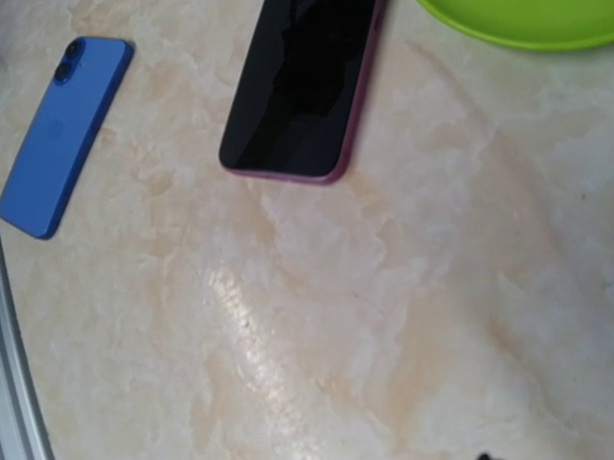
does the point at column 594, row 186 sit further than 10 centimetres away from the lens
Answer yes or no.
yes
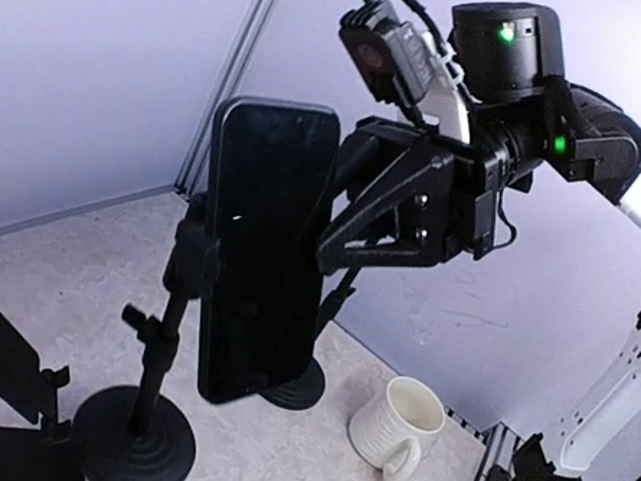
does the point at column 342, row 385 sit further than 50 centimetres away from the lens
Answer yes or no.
yes
